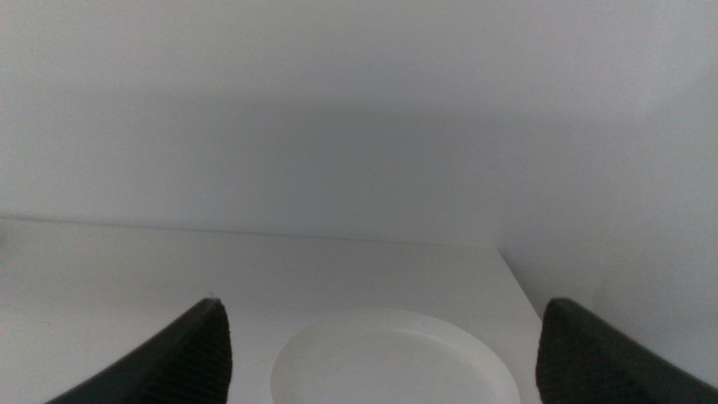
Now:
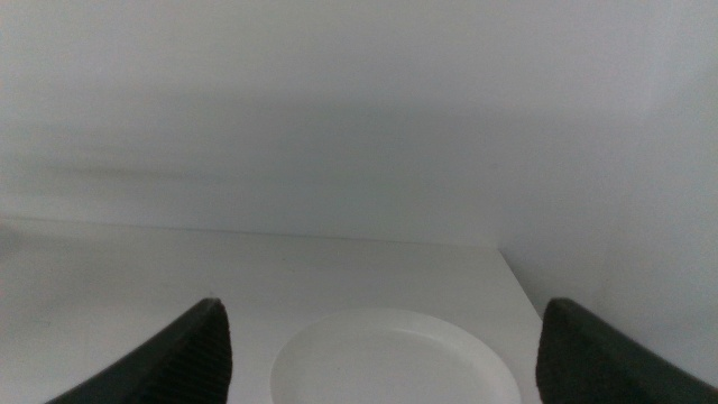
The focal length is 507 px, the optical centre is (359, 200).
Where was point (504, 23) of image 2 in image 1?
[504, 22]
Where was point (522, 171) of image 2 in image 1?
[521, 171]
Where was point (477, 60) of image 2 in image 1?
[477, 59]
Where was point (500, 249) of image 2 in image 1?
[500, 249]
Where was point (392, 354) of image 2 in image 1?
[391, 354]
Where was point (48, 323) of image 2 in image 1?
[47, 323]
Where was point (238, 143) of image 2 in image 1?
[237, 142]
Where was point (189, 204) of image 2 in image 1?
[188, 204]
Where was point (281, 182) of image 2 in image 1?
[280, 181]
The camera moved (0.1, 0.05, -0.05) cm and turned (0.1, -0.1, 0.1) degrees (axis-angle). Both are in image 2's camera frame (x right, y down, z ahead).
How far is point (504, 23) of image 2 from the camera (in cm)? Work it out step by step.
In image 1: (504, 22)
Lens distortion: small
Corrected for the turn = (504, 22) rotated by (-0.1, 0.1, -0.1) degrees = (505, 23)
Parallax in x = 505 − 504 = 1 px, too small to triangulate
Depth ≈ 58.5 cm
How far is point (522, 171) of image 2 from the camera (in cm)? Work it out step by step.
In image 1: (521, 171)
Lens distortion: small
Corrected for the turn = (521, 171) rotated by (-0.1, 0.1, -0.1) degrees = (522, 172)
Parallax in y = 172 − 171 = 1 px, too small to triangulate
Depth ≈ 64.9 cm
